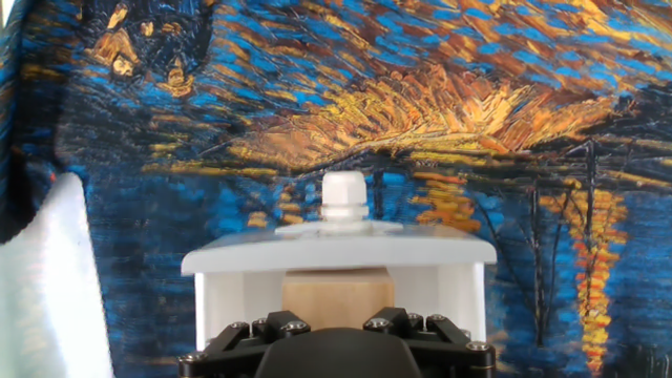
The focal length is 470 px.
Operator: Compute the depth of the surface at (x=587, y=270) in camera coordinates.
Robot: about 44.3 centimeters
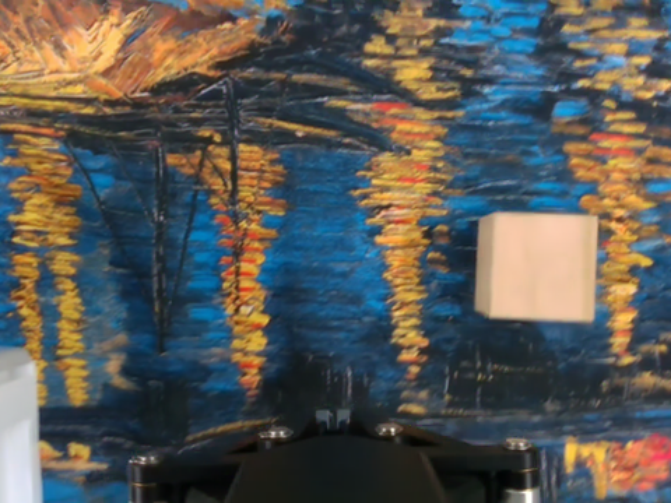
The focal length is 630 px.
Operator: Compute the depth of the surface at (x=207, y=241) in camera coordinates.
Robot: about 43.9 centimeters
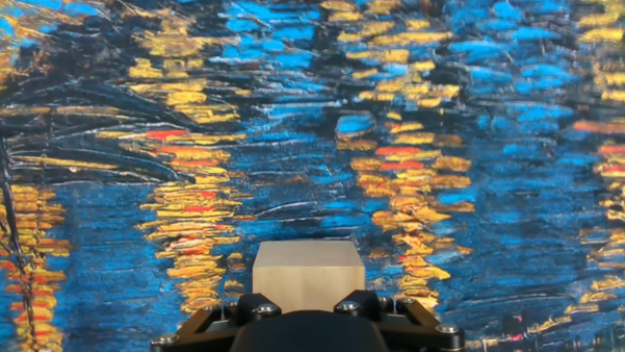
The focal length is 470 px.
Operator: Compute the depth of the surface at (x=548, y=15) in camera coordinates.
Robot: about 28.7 centimeters
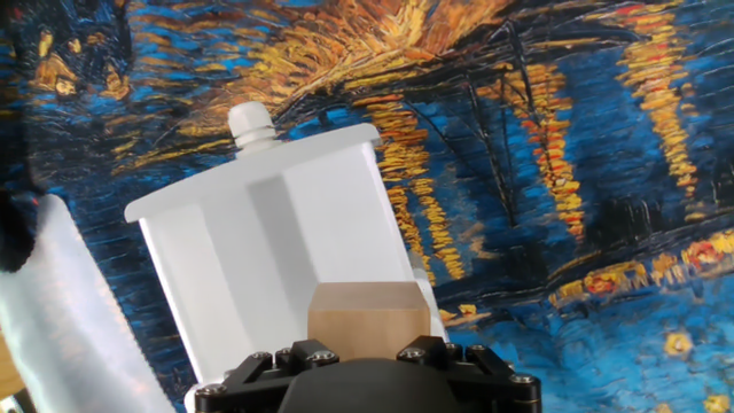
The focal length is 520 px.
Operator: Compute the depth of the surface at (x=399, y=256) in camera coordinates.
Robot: about 34.0 centimeters
